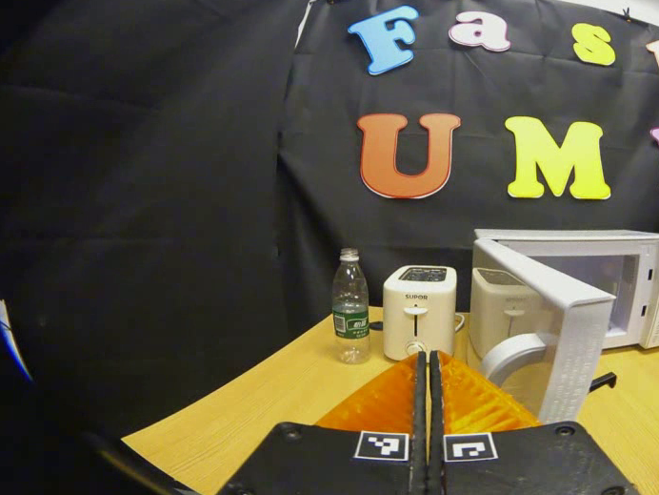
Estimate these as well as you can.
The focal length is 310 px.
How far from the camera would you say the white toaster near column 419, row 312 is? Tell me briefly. Estimated at 16.8 inches.
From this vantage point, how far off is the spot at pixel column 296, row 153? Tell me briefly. Around 33.6 inches.
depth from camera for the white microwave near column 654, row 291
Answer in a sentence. Its depth is about 10.7 inches.
